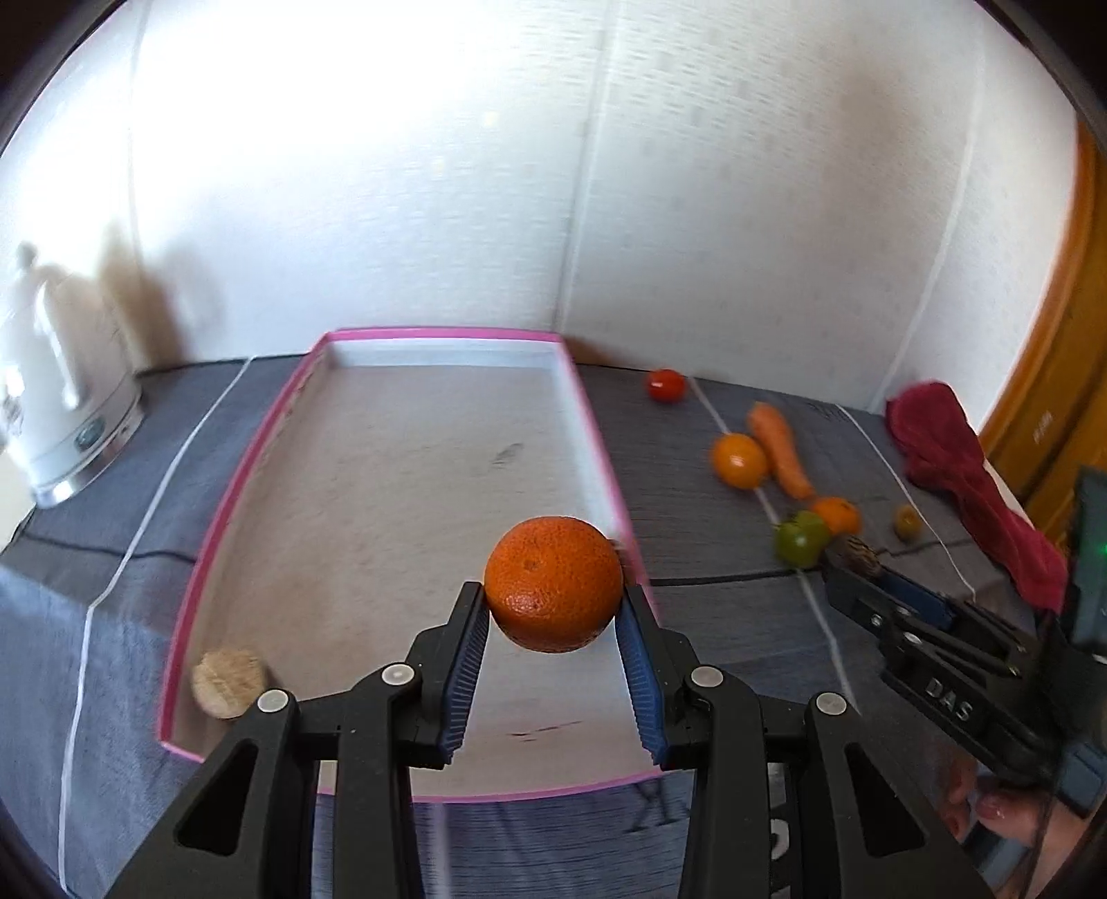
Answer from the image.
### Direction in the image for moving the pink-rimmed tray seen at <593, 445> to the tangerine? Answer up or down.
down

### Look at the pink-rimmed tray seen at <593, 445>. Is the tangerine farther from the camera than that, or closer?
closer

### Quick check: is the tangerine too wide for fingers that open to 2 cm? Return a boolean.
true

